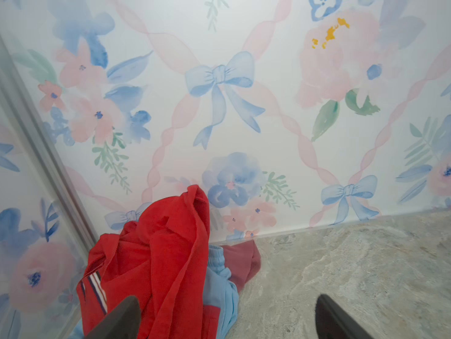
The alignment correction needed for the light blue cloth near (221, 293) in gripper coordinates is 1.0 centimetres to the left and 23.3 centimetres down.
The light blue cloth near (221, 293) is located 29.7 centimetres from the end effector's fingertips.
